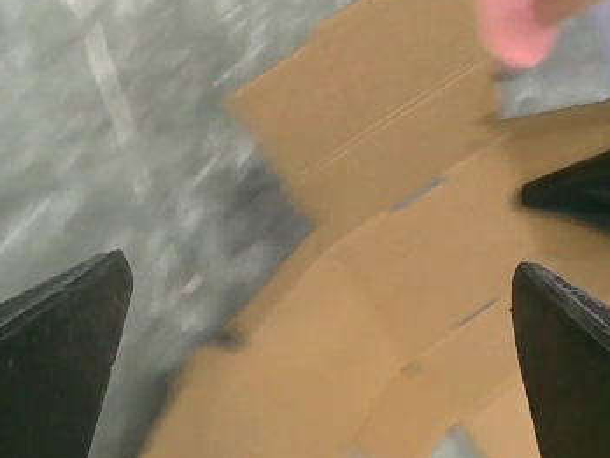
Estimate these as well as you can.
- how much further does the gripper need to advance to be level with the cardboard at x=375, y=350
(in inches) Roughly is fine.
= 4
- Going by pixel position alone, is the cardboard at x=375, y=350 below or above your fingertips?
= below
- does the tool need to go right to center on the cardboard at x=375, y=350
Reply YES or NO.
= YES
